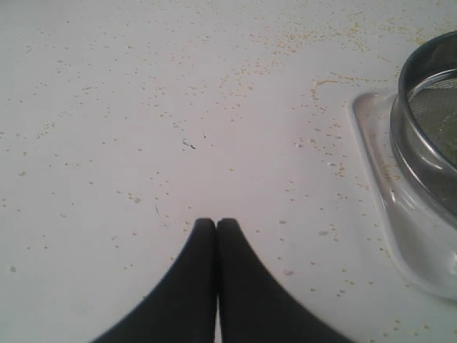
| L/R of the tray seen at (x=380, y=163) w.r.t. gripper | right |
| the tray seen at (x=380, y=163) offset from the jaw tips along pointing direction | 173 mm |
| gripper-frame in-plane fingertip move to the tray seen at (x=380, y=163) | right: 132 mm, down: 46 mm |
